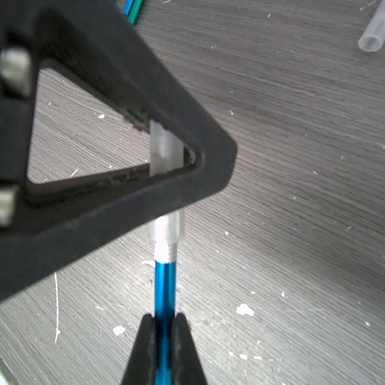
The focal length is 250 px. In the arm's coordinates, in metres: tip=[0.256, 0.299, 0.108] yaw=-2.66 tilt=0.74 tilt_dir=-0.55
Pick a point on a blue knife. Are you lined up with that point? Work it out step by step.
Blue knife: pixel (166, 286)
Spot straight below the gripper: (223, 277)
Gap right in the image ≈ 0.008 m (measured parallel to the ground, though from here the point appears left of the landing spot)
Gap up in the image ≈ 0.017 m (measured parallel to the ground, though from here the point appears below the landing spot)
Image right, in the arm's axes = (cos(yaw), sin(yaw)) = (cos(-2.66), sin(-2.66)) = (-0.886, -0.463)
Image up, in the arm's axes = (-sin(yaw), cos(yaw)) = (0.463, -0.886)
Move = gap right · image right + gap up · image up = 0.008 · (-0.886, -0.463) + 0.017 · (0.463, -0.886) = (0.001, -0.019) m
Target = tip + move = (0.256, 0.299) + (0.001, -0.019) = (0.257, 0.280) m
Length of the move = √(0.001² + (-0.019)²) = 0.019 m
Lined up (within 0.02 m)? 0.019 < 0.02, so yes
